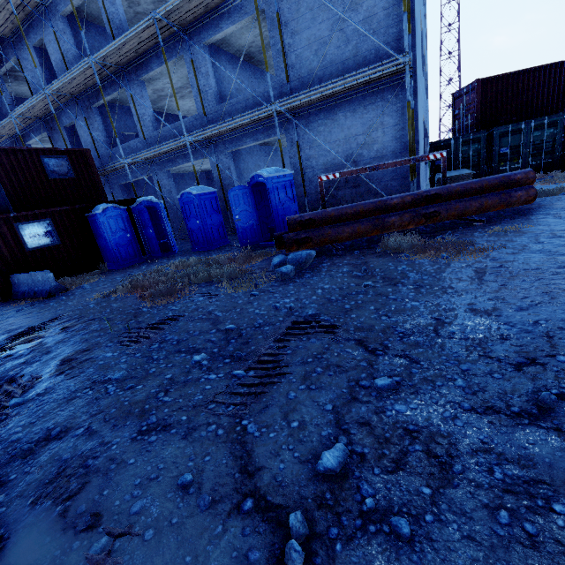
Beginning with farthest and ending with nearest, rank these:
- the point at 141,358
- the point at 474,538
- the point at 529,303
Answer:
the point at 141,358, the point at 529,303, the point at 474,538

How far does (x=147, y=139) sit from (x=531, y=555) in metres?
17.3

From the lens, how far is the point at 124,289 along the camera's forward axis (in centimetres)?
712

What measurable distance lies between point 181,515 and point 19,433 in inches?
90.2

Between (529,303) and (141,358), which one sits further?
(141,358)

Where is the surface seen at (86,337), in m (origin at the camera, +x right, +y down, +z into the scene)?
(-3.32, 0.94, 4.80)

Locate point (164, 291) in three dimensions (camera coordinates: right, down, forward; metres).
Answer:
(-2.52, 0.20, 6.04)

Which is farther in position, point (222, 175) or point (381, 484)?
point (222, 175)

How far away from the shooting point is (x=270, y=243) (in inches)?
374

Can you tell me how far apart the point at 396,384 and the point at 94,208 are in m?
12.2

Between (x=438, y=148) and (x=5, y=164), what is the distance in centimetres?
1939

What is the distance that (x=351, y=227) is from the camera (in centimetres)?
711

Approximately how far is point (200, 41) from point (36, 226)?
9389mm

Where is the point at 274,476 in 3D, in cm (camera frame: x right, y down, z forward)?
(-5, 126, 184)

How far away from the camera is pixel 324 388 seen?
2521 mm

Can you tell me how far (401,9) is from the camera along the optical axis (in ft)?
27.2

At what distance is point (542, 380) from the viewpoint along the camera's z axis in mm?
2172

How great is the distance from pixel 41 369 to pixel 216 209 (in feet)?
27.7

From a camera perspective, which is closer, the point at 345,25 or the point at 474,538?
the point at 474,538

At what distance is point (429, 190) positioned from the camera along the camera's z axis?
7.37 meters

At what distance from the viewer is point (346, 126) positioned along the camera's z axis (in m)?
10.0

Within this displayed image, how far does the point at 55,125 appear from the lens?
55.6 feet

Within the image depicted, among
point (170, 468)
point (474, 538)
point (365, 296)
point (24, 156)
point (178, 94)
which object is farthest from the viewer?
point (178, 94)
